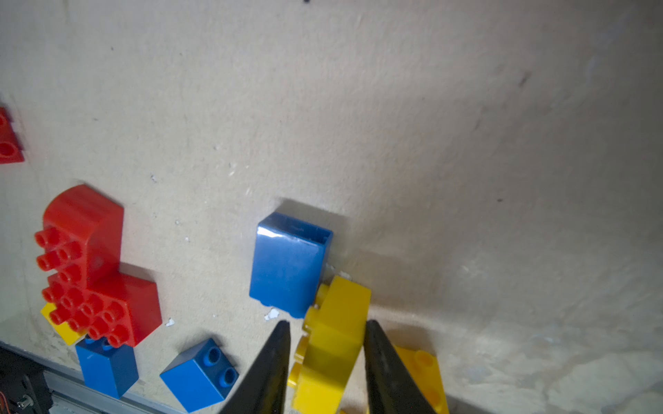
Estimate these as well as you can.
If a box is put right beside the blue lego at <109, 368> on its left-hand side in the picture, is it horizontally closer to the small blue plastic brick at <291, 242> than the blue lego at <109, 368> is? no
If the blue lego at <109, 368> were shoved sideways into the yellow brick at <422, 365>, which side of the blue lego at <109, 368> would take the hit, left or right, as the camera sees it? right
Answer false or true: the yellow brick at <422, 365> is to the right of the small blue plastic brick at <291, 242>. true
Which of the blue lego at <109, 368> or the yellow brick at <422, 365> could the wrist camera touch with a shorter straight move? the yellow brick
